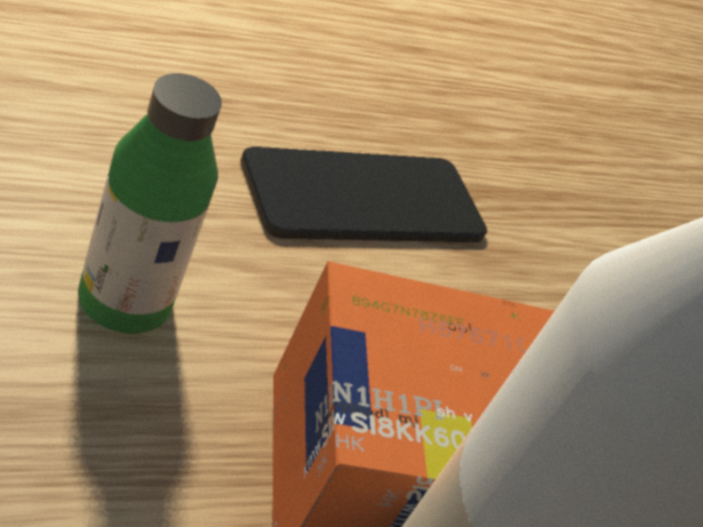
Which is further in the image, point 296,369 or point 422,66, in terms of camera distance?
point 422,66

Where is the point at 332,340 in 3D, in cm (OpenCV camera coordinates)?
(-0.8, 3.3, 46.4)

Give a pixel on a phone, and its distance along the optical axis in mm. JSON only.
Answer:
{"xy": [360, 197], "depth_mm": 667}

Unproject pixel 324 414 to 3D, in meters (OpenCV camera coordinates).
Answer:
(-0.011, 0.062, 0.450)

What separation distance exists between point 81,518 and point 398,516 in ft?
0.443

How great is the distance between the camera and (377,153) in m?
0.718

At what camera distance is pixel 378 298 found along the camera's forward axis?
0.491 meters

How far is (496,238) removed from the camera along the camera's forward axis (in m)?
0.699

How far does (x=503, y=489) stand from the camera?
319mm

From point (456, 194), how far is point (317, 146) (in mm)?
95

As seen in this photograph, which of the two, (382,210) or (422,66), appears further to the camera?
(422,66)

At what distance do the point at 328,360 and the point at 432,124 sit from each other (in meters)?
0.342

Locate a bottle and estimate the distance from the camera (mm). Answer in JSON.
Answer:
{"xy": [152, 208], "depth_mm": 484}

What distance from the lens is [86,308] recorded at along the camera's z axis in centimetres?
54.0

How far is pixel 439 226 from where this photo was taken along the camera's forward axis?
67.4 centimetres

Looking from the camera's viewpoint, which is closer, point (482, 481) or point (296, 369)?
point (482, 481)

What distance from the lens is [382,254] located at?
65.0 cm

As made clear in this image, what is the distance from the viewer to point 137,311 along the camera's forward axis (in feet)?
1.743

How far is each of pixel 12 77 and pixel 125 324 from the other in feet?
0.650
